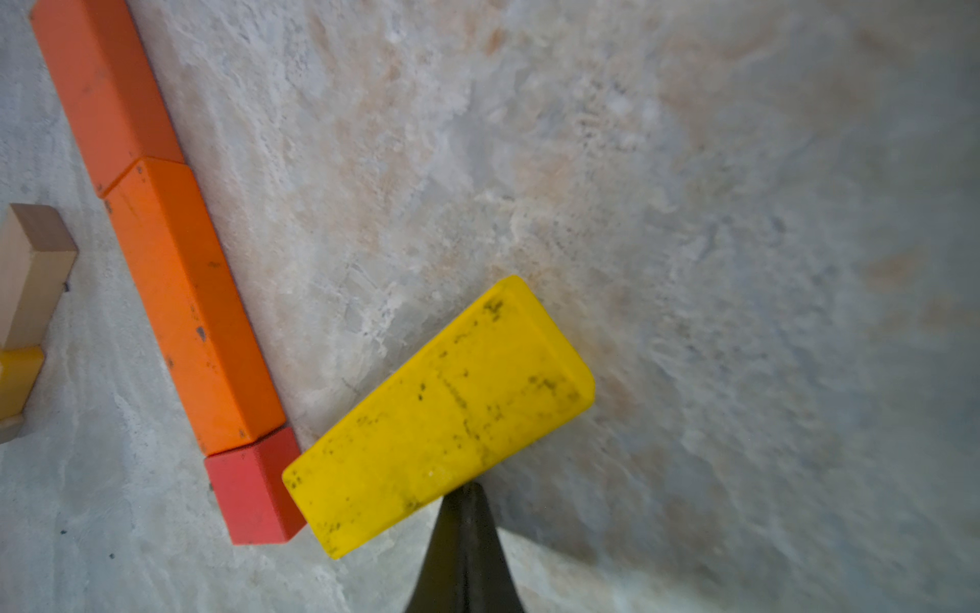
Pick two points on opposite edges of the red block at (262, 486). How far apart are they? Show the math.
Physical size ≈ 3.1 cm
Edge pixels: (247, 445), (283, 543)
Size in pixels = sqrt((283 - 247)^2 + (543 - 445)^2) = 104 px
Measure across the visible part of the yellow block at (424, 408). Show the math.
Physical size ≈ 3.0 cm
Edge pixels: (399, 369), (470, 480)
Size in pixels = sqrt((470 - 399)^2 + (480 - 369)^2) = 132 px
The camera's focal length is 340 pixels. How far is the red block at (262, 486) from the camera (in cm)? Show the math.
Depth = focal length * physical size / size in pixels = 340 * 3.1 / 104 = 10.1 cm
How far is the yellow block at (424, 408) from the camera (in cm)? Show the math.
Depth = focal length * physical size / size in pixels = 340 * 3.0 / 132 = 7.7 cm
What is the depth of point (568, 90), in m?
0.074
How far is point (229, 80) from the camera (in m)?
0.107
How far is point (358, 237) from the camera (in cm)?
9.9
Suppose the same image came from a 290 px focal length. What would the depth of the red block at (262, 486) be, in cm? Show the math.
Depth = focal length * physical size / size in pixels = 290 * 3.1 / 104 = 8.6 cm
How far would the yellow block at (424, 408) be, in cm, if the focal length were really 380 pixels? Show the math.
Depth = focal length * physical size / size in pixels = 380 * 3.0 / 132 = 8.6 cm
